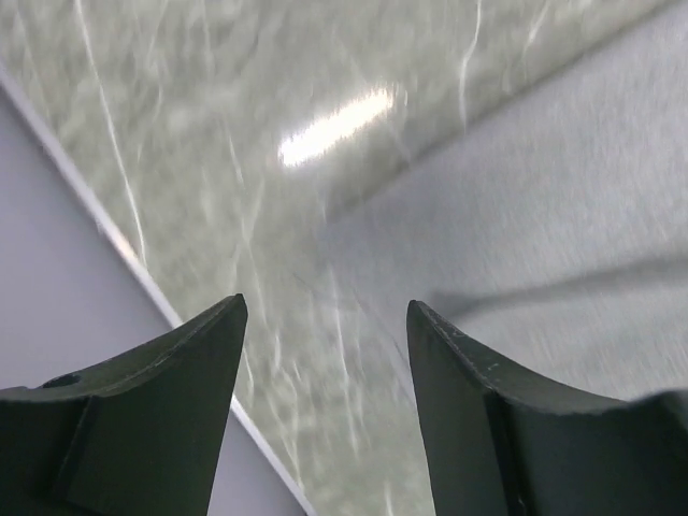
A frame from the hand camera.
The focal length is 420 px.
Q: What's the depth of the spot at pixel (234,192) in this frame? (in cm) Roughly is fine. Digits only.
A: 27
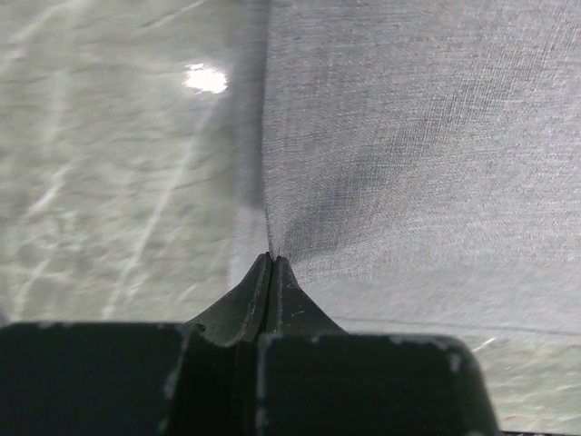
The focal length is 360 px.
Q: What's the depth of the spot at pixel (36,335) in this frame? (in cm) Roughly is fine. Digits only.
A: 3
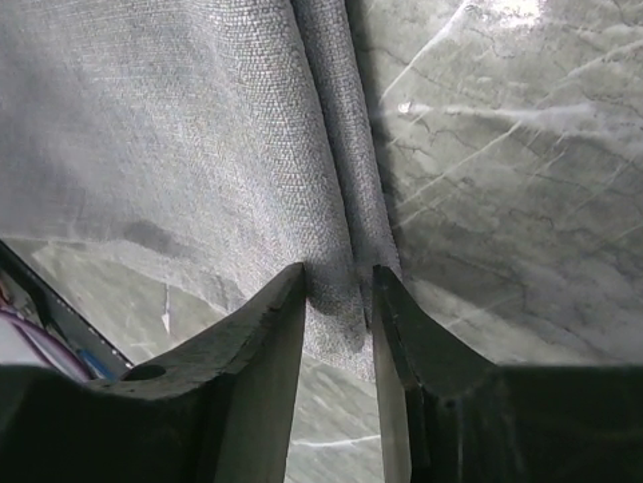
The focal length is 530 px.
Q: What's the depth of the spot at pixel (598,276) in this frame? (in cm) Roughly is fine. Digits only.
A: 12
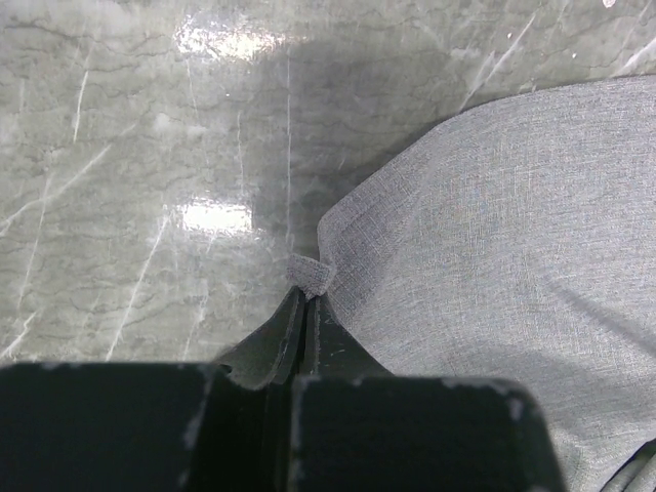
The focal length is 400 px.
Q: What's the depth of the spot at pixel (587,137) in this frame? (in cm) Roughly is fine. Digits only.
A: 20
